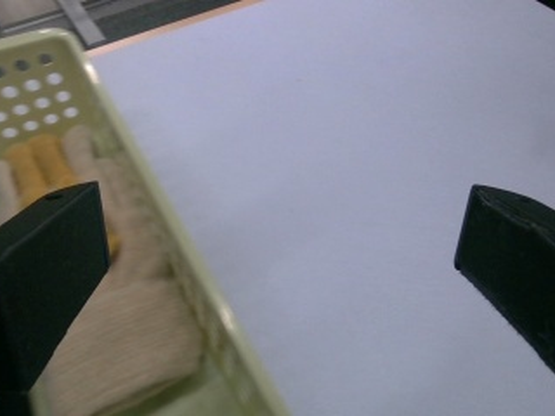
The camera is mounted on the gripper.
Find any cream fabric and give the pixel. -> 125,338
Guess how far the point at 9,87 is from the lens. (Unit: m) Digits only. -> 0.250
